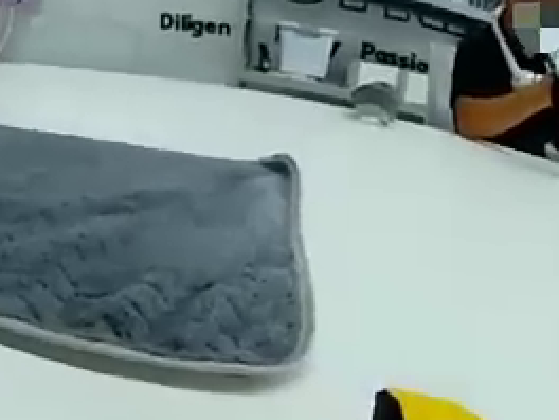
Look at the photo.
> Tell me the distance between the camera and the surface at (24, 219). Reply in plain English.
0.25 m, roughly.
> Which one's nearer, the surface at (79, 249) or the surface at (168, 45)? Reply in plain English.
Should be the surface at (79, 249).
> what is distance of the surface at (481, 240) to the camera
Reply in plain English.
0.42 m or so.
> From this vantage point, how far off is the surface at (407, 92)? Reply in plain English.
The camera is 2.47 m from the surface at (407, 92).
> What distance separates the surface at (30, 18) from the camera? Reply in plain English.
Approximately 2.54 m.
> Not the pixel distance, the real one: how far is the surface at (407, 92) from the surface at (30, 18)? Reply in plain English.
It's about 2.54 m.
